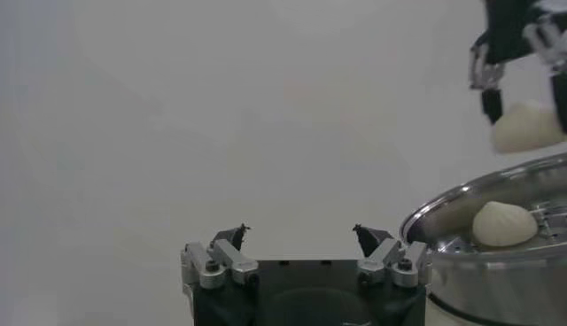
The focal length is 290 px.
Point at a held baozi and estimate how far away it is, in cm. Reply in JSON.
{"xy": [530, 126], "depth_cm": 31.4}
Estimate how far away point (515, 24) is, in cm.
29.2
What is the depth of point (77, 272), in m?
0.583
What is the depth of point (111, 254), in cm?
58.9
